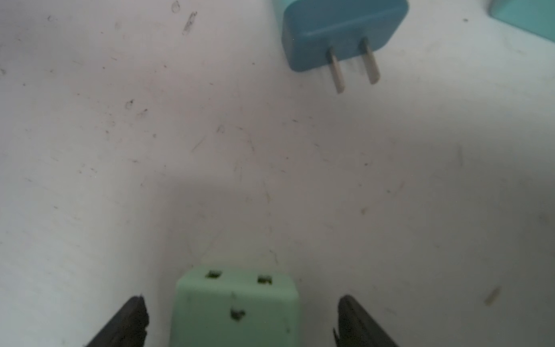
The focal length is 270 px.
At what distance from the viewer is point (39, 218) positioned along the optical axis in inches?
4.23

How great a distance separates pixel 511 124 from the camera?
0.12 m

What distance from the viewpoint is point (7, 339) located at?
10.3 centimetres

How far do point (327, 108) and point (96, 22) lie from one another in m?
0.12

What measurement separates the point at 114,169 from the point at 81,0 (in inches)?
3.24

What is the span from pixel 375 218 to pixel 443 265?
0.03m

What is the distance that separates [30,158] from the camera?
0.11m

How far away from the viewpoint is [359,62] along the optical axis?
11.8 cm

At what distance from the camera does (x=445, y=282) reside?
0.11 m

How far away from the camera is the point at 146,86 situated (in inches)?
4.48

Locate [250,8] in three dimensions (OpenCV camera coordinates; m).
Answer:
(-0.012, -0.071, 0.118)

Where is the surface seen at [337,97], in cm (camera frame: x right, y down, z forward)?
(2.5, -3.0, 11.6)

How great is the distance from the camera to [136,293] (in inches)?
4.21

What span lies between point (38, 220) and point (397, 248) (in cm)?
15.1
